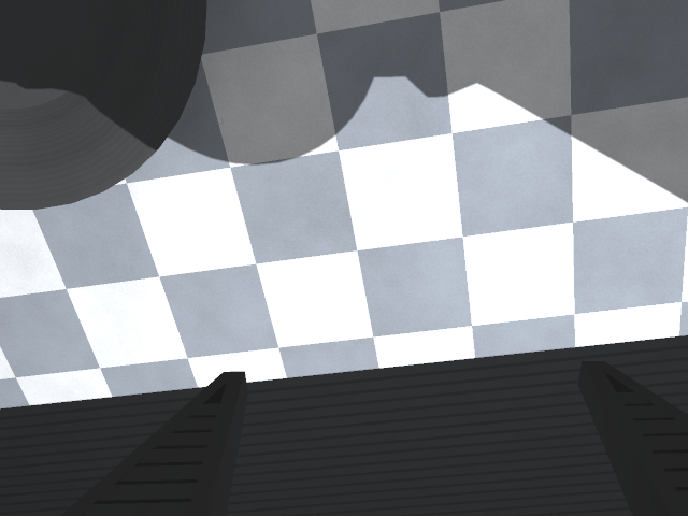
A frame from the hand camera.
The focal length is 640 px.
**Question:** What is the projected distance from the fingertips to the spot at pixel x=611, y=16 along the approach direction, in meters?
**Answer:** Approx. 0.13 meters

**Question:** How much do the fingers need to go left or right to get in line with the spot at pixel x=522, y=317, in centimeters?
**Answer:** Right by 6 centimeters

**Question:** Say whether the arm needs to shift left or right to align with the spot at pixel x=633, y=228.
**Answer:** Right

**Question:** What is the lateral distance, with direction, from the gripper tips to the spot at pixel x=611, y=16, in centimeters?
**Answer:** Right by 8 centimeters

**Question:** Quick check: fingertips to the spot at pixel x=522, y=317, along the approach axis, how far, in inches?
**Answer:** Approx. 5 inches

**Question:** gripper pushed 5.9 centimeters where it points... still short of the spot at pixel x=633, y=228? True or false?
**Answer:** True

